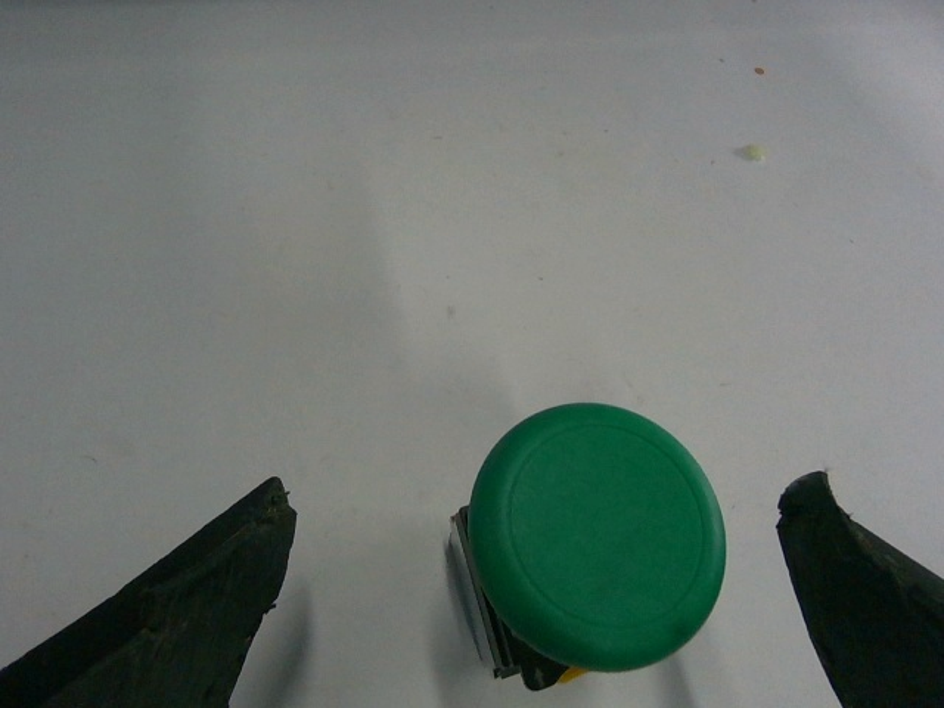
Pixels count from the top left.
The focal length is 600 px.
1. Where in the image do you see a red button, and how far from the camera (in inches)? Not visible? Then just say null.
null
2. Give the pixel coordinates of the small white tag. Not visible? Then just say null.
null
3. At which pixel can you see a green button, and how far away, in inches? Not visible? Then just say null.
<598, 536>, 3 in
